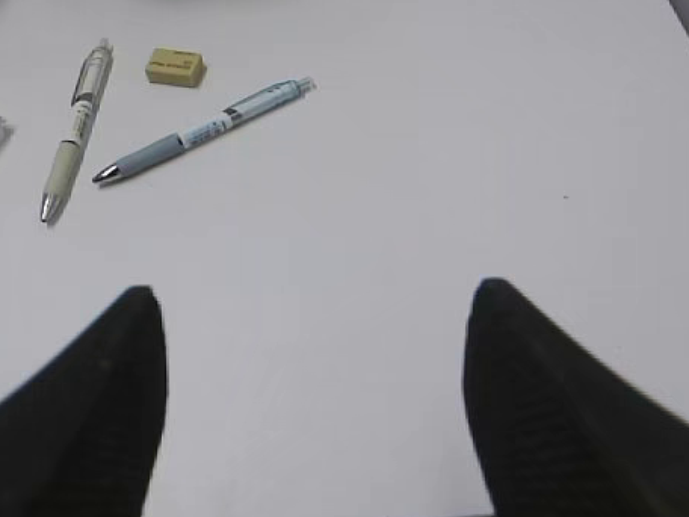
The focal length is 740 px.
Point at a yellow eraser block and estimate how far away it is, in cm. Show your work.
Position in the image: (168, 68)
Opposite edges: (149, 64), (204, 71)
Size in the image = sqrt((204 - 149)**2 + (71 - 64)**2) = 55 px
Real size ~ 3.5 cm
Distance from the camera = focal length * real size / size in the image = 740 * 3.5 / 55 = 47.1 cm
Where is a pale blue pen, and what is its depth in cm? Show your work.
Position in the image: (283, 92)
Opposite edges: (96, 182), (311, 79)
Size in the image = sqrt((311 - 96)**2 + (182 - 79)**2) = 238 px
Real size ~ 14.4 cm
Distance from the camera = focal length * real size / size in the image = 740 * 14.4 / 238 = 44.8 cm
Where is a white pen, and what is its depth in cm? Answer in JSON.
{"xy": [88, 92], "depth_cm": 45.8}
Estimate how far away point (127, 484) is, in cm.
10.0
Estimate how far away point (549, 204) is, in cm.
40.0
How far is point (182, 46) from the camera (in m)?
0.492
